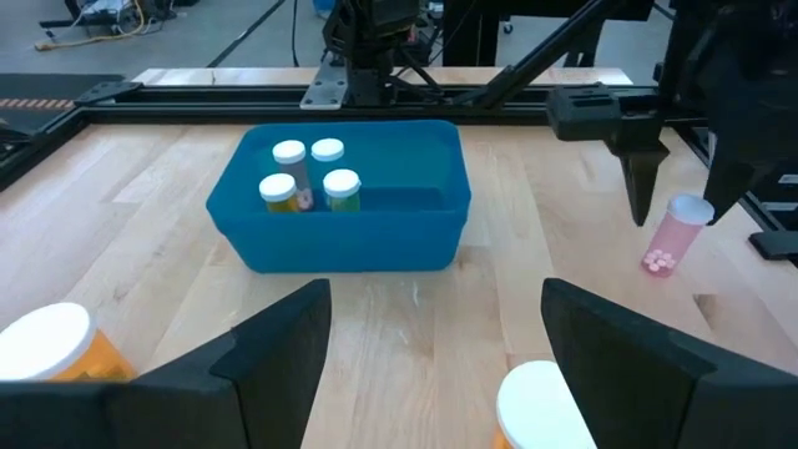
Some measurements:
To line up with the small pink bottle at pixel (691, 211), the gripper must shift right.
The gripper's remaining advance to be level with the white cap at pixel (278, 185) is 19.3 centimeters.
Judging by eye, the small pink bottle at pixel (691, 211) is 26.8 centimeters from the camera.
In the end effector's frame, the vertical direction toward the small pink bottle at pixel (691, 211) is down.
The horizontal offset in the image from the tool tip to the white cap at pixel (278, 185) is 10.2 centimeters to the left.
